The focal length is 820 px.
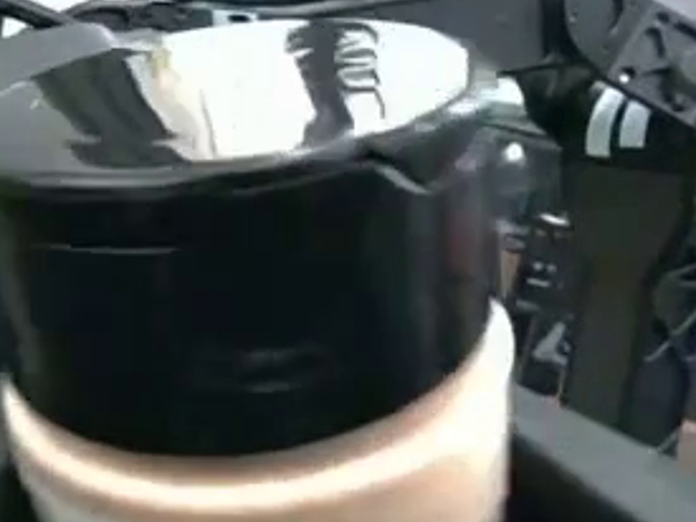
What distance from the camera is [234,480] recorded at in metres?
0.06

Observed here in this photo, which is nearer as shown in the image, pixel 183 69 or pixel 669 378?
pixel 183 69

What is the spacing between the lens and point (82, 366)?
0.06 metres

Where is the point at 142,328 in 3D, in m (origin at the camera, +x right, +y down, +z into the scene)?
(-0.016, 0.005, 0.061)

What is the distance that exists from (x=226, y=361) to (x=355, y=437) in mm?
12

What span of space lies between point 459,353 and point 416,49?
28mm

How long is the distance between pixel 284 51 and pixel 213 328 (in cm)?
3.2

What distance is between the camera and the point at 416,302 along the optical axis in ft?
0.22

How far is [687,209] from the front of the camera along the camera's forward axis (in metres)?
0.35

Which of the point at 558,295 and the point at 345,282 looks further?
the point at 558,295

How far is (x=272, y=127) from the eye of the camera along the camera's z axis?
0.06 meters

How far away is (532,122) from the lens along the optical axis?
37.4 cm

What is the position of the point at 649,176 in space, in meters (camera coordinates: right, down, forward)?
(0.116, -0.034, 0.353)

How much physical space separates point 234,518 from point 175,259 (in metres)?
0.02

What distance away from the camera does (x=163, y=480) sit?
2.51 inches

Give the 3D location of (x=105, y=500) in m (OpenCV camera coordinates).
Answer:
(-0.019, 0.019, 0.064)

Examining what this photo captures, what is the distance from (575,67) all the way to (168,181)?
290 mm

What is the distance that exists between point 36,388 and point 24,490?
0.48 inches

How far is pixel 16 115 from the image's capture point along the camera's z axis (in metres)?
0.07

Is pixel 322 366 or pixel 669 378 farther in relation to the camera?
pixel 669 378

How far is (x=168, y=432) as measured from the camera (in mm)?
64
